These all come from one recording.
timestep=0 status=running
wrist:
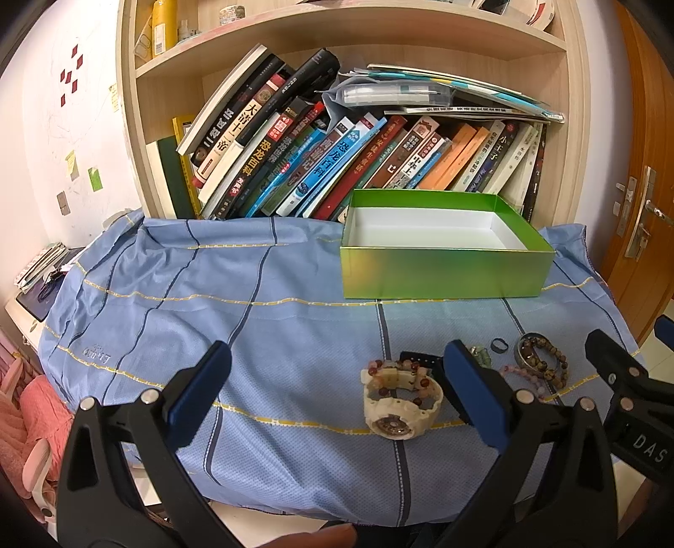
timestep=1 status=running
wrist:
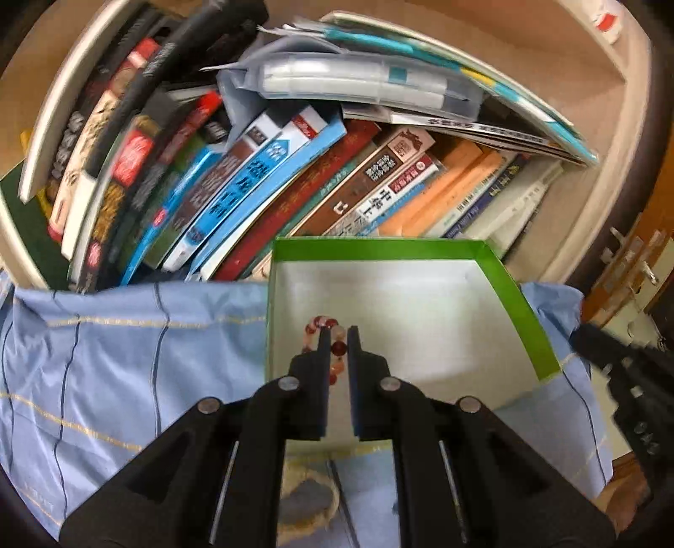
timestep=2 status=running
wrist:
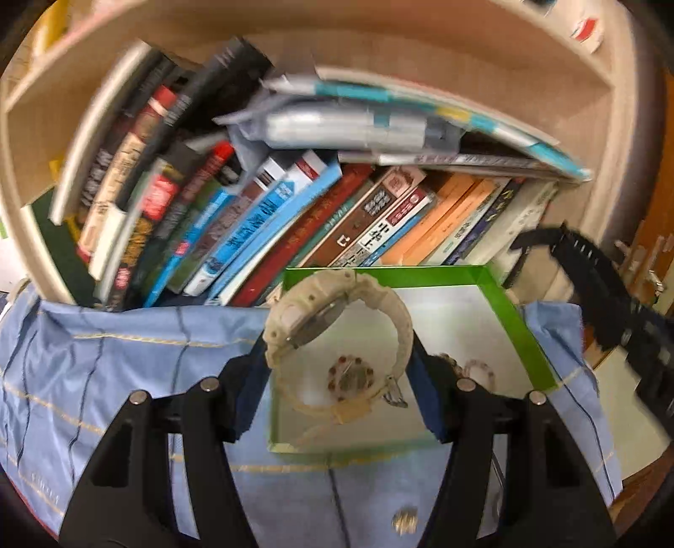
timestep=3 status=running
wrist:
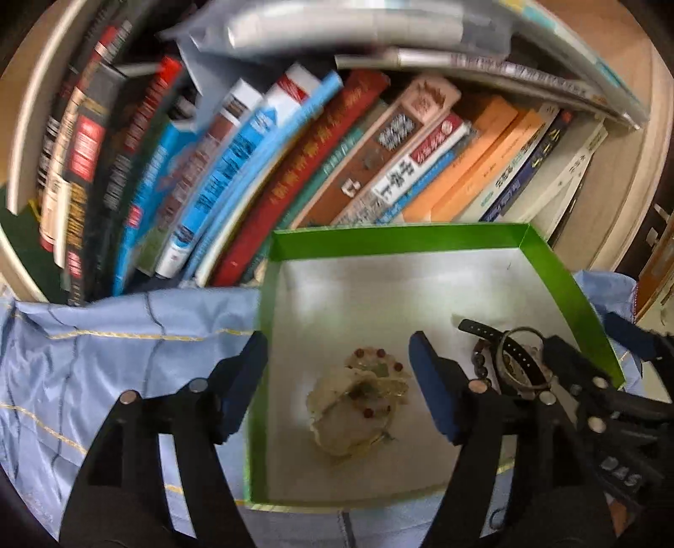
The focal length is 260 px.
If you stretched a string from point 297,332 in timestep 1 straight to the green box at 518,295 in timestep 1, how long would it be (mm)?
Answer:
257 millimeters
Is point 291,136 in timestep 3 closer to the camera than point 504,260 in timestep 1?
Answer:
yep
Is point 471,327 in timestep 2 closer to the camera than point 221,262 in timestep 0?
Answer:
yep
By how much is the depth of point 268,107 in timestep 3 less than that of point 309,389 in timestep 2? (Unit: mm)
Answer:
103 millimeters
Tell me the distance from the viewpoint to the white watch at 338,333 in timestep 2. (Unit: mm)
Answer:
316 millimeters
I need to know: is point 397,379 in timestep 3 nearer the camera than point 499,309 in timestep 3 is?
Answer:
yep
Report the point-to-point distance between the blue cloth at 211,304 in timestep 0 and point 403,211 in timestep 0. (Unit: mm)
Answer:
346 millimeters
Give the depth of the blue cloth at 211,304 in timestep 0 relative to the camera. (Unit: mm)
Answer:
319 millimeters
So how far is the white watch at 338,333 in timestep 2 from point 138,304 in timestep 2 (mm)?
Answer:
275 millimeters
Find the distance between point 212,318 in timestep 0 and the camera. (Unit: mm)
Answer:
294 millimeters
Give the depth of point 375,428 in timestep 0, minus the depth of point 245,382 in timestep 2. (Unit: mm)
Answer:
91 millimeters
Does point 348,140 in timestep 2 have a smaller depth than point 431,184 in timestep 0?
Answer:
yep
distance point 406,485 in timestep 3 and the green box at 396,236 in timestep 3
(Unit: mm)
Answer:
203 millimeters
